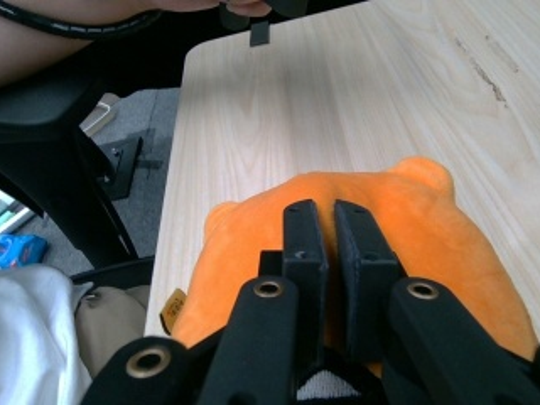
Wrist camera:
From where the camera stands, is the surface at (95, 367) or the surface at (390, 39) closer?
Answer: The surface at (95, 367).
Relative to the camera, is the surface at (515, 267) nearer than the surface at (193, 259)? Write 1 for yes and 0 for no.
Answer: 1
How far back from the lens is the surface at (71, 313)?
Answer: Roughly 320 millimeters.
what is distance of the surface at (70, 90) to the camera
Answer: Roughly 317 millimeters.
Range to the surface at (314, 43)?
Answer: Roughly 371 millimeters.
